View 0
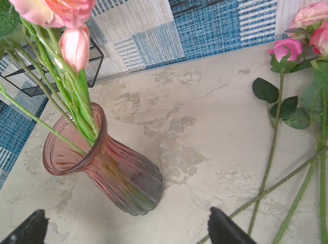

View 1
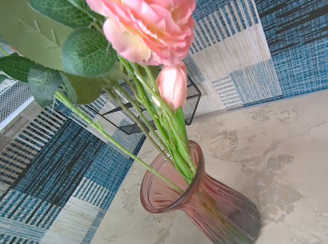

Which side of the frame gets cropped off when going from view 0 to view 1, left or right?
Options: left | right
right

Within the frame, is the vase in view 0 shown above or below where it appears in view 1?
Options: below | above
above

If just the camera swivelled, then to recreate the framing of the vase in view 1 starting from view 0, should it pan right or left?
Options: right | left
left

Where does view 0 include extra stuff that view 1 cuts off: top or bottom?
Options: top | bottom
bottom

